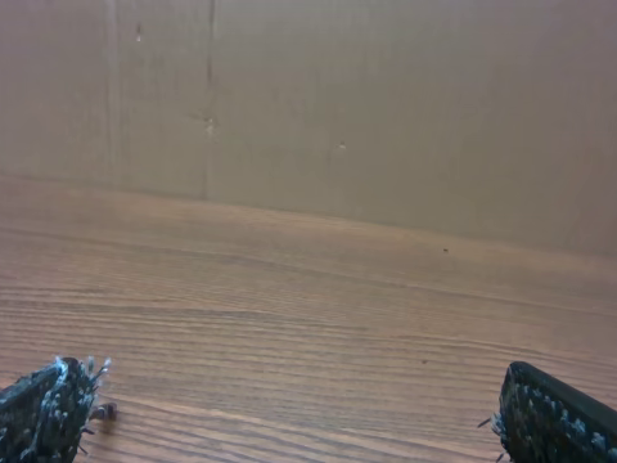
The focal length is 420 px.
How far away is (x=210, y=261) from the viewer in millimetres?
483

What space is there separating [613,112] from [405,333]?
1.418ft

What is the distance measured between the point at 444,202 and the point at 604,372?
0.981 feet

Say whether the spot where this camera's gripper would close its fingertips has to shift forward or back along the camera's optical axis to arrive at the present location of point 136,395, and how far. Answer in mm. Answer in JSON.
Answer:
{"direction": "forward", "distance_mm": 210}

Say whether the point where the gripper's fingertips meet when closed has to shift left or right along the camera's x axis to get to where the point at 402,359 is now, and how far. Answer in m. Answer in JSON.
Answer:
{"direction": "right", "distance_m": 0.087}

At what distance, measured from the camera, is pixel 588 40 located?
0.522m

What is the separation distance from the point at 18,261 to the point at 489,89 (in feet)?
1.980

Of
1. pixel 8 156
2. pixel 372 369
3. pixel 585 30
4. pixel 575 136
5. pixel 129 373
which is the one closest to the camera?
pixel 129 373

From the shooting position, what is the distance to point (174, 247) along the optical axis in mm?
500

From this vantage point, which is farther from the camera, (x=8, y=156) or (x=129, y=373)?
(x=8, y=156)

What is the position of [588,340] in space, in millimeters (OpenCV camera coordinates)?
(292, 114, 437)

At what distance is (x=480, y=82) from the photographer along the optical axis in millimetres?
551

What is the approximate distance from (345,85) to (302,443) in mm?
443

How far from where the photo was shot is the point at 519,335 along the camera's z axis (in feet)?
1.407

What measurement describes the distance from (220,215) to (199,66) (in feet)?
0.677

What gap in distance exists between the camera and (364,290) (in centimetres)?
46.9

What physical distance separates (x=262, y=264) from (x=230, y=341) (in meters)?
0.137

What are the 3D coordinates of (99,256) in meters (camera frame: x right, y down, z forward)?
(-0.235, 0.028, 0.462)

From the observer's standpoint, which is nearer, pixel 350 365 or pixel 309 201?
pixel 350 365

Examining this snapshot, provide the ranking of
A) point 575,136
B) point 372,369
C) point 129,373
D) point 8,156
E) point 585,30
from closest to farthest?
point 129,373
point 372,369
point 585,30
point 575,136
point 8,156

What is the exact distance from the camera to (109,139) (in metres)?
0.612

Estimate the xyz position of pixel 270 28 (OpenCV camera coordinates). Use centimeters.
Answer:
(-4.9, -26.4, 53.9)

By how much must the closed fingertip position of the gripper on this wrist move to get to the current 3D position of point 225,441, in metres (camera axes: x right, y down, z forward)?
(-0.054, 0.108, 0.186)

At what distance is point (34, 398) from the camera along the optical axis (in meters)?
0.073

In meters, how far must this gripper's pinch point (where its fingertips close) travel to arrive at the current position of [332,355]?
0.285

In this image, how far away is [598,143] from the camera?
0.576 meters

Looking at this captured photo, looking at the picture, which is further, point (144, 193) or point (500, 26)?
point (144, 193)
